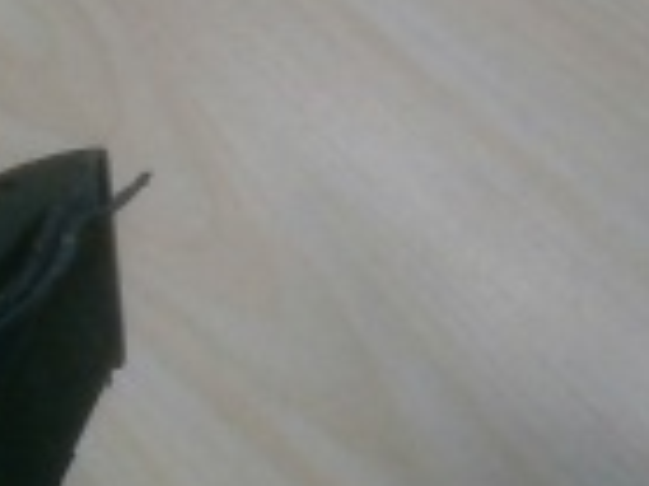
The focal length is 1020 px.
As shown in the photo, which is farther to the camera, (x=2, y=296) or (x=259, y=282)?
(x=259, y=282)

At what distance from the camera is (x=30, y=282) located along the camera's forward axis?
0.08m

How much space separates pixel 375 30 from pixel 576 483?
0.276 ft

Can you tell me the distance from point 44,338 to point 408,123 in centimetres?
9.8

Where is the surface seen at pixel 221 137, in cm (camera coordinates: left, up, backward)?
(1.7, 1.8, -17.3)

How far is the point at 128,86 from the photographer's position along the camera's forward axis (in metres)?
0.18

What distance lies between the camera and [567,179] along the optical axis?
0.16 m

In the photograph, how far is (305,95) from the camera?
17.3 cm

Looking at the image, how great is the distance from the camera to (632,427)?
0.455ft

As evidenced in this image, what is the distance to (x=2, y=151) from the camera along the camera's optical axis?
0.589 feet

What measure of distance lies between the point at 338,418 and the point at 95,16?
92 mm

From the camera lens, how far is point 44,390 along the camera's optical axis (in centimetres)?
8.1

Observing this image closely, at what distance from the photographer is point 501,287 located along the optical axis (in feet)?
0.50

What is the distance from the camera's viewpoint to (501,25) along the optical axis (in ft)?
0.57

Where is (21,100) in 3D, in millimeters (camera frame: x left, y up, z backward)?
(54, 26, -184)

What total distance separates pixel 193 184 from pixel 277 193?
0.048 feet

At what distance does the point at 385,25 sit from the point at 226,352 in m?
0.06

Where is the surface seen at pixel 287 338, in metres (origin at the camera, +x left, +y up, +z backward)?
(0.005, -0.014, -0.154)

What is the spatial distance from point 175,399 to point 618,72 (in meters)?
0.09
